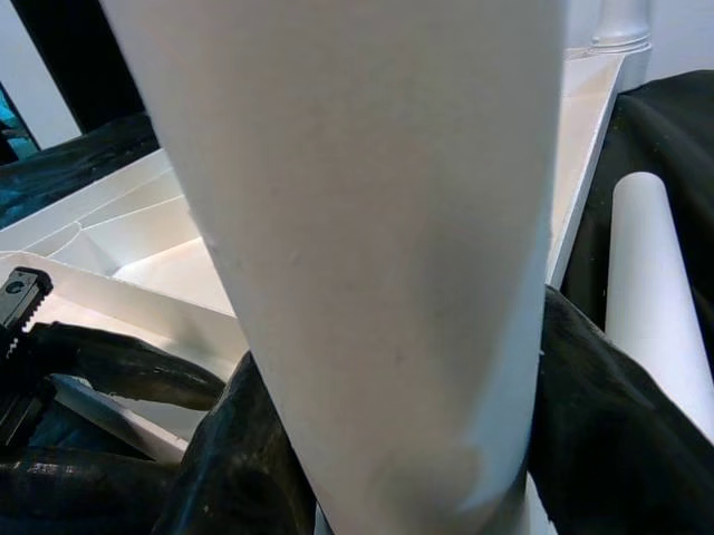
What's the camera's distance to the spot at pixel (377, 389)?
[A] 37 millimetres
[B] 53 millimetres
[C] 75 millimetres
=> [B] 53 millimetres
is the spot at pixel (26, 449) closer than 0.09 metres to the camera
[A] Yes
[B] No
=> [B] No
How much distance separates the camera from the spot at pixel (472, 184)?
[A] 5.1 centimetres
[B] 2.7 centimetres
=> [A] 5.1 centimetres
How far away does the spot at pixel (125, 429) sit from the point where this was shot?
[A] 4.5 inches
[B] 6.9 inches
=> [B] 6.9 inches
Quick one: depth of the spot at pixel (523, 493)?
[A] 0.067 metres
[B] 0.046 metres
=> [A] 0.067 metres
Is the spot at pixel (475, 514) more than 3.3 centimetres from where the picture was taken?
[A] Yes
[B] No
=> [A] Yes
